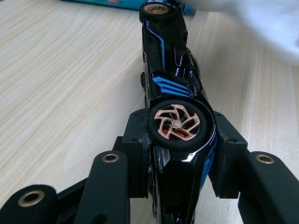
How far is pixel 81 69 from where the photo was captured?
19.8 cm

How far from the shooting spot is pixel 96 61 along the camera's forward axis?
0.206 meters

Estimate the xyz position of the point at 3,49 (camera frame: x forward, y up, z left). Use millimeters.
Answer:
(224, 68, 158)

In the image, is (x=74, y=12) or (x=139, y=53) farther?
(x=74, y=12)

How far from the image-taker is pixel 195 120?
0.080m

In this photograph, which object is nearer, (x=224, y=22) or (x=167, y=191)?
(x=167, y=191)

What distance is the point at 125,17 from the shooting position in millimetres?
264

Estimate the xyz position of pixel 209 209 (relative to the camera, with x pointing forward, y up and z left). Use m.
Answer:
(0.115, -0.056, -0.035)

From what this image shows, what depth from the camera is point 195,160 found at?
0.071 m

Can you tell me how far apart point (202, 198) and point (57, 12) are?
288mm

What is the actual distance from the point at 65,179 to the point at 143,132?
79mm

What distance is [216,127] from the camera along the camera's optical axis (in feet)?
0.260

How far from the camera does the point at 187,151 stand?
0.073 meters

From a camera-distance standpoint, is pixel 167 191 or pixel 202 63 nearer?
pixel 167 191

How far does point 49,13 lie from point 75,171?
0.781ft

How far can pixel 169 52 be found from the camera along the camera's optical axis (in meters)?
0.103

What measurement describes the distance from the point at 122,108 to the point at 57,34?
0.470ft
